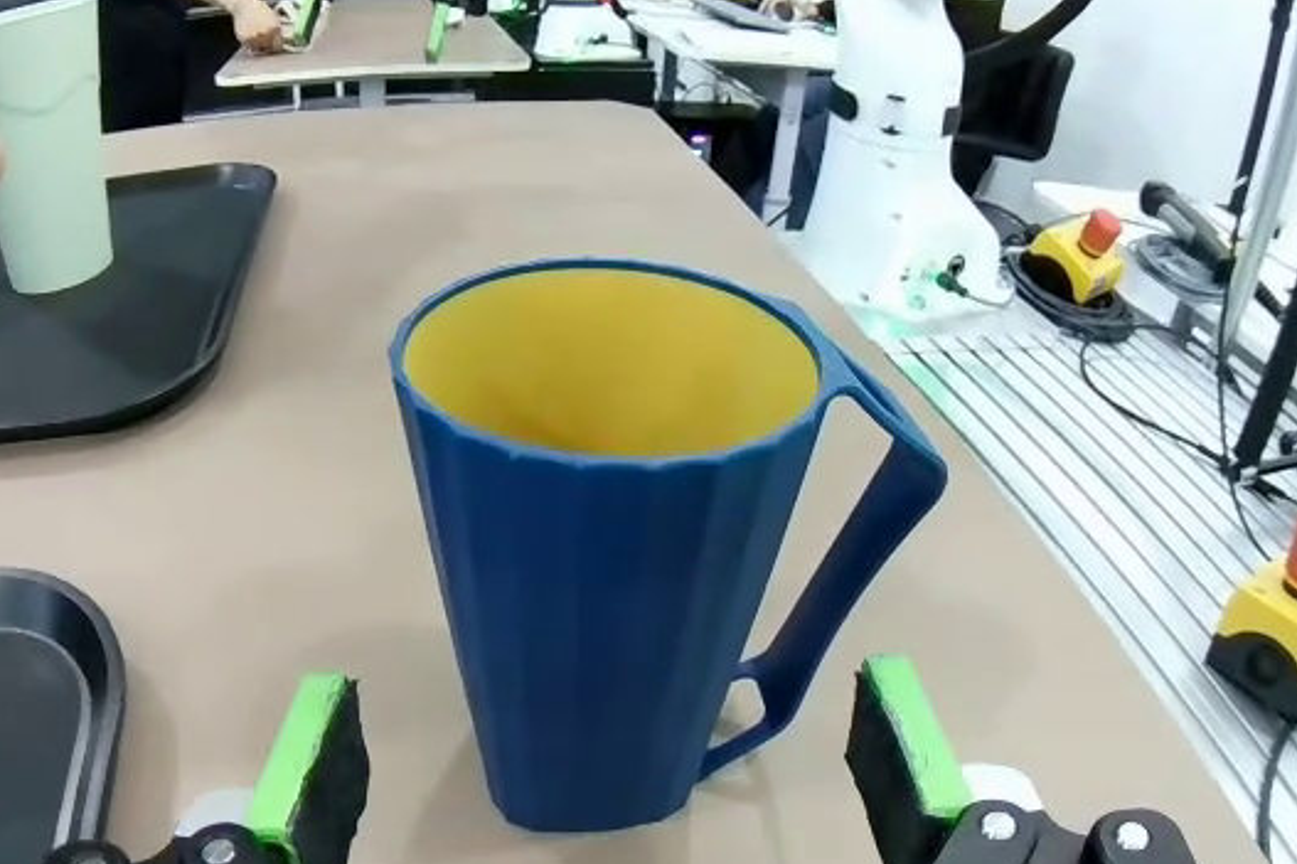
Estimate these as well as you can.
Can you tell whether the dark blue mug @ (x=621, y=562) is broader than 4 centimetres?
Yes.
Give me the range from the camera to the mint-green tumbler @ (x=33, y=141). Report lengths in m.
It's 0.38 metres away.
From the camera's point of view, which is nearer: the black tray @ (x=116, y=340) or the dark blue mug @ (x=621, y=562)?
The dark blue mug sits closer.
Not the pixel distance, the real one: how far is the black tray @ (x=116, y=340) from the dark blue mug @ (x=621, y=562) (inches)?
approx 13 inches
